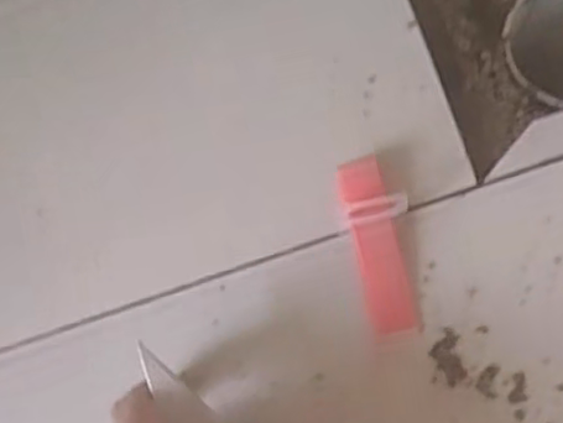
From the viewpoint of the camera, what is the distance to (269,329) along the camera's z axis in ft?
1.223

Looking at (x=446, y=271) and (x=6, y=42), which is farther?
(x=6, y=42)

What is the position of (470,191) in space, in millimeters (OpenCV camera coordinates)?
(89, -9, 372)

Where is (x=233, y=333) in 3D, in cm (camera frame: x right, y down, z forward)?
(-2.3, 5.9, 37.2)

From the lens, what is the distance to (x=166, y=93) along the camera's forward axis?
693 mm

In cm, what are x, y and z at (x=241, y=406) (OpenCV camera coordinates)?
(-1.8, 9.1, 35.8)

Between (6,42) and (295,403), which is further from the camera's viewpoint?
(6,42)

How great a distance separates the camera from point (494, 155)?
1.244ft

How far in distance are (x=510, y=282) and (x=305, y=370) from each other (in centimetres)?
10.3

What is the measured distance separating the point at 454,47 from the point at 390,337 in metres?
0.147

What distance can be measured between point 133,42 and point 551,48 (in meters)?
0.364

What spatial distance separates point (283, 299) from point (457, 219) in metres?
0.090

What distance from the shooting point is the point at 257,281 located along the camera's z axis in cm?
37.9

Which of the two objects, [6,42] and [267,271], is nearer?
[267,271]

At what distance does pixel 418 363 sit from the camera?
1.183ft

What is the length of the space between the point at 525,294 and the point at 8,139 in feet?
1.472

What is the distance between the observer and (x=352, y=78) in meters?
0.395

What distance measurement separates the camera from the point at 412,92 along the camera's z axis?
383 mm

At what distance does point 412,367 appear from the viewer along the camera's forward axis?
0.360 metres

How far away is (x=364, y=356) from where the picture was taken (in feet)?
1.194

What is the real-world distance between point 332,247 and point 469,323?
0.239 ft
